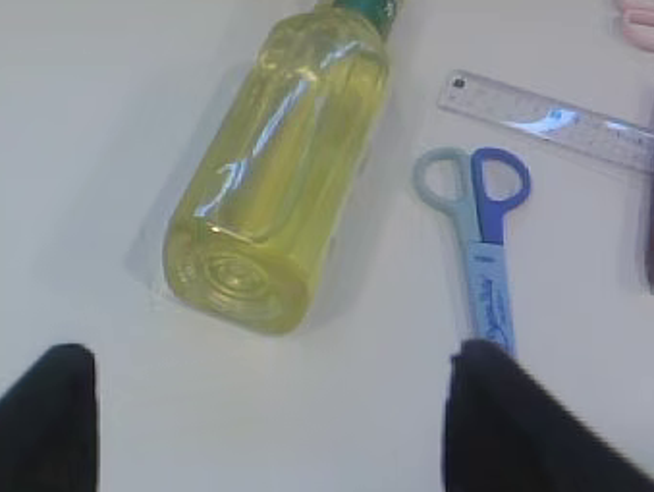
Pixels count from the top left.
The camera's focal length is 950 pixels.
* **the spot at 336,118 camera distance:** 38.8 cm
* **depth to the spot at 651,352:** 41.4 cm
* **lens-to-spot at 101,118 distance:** 44.2 cm
